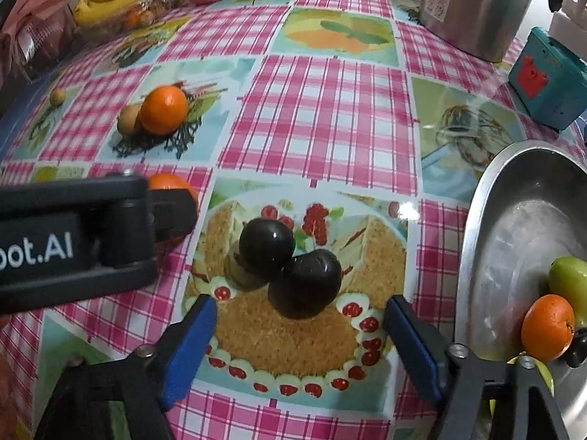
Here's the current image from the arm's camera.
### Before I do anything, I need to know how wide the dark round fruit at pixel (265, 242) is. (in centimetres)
2.5 cm

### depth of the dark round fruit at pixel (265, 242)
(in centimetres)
11.6 cm

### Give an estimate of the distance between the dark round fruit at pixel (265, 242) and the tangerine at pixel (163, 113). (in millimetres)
113 mm

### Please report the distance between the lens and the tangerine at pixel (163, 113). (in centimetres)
14.3 cm

